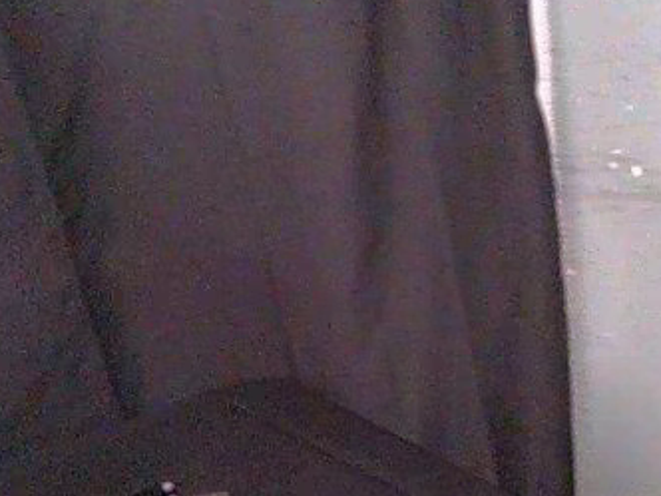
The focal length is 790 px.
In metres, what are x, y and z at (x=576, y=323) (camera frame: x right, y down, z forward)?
(0.275, 0.085, 0.869)

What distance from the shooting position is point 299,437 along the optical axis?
70.1cm

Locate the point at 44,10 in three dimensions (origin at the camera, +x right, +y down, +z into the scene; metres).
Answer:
(-0.249, -0.206, 0.708)

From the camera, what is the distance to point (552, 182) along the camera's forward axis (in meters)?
0.822

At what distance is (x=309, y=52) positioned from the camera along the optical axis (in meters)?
0.794

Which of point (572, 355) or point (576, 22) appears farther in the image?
point (572, 355)

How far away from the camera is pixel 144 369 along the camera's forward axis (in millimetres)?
808

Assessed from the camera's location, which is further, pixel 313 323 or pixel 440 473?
pixel 313 323

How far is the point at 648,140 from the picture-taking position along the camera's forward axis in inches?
29.36

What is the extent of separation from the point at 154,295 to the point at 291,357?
171 millimetres

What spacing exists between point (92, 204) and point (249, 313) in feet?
0.654

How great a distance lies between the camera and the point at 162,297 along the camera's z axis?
802mm

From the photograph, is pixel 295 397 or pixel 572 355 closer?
pixel 295 397

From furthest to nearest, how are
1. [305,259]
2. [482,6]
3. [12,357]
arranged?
[305,259] > [482,6] > [12,357]

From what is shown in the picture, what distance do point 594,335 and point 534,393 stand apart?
3.59 inches

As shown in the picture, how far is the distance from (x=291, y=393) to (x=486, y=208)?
0.928 ft

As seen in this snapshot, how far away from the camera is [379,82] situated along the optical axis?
81.4 centimetres

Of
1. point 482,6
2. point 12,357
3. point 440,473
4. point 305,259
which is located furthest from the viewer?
point 305,259

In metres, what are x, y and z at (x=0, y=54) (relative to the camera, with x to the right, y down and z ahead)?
(-0.284, -0.166, 0.698)

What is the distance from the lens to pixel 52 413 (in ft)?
2.522

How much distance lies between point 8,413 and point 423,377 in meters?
0.441

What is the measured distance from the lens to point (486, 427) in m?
0.893

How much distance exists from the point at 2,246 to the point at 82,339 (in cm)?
11.8
